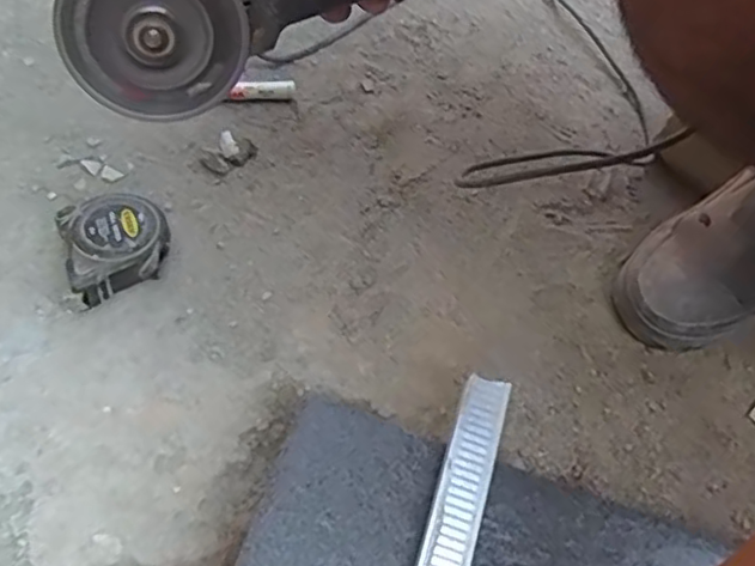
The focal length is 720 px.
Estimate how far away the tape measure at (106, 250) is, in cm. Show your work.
Edges: (65, 264), (169, 224)
Physical span ≈ 8.0 cm
Span in the image = sqrt((169 - 65)^2 + (264 - 224)^2) = 111 px
Distance = focal length * physical span / span in the image = 720 * 8.0 / 111 = 51.9 cm
